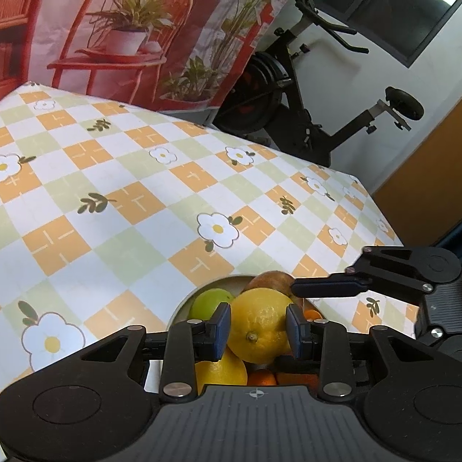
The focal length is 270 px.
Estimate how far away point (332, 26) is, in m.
0.799
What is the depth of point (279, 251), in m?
0.363
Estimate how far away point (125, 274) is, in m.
0.233
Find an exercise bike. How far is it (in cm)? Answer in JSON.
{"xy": [253, 105], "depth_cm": 130.5}
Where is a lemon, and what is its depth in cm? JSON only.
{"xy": [257, 338], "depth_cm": 15.5}
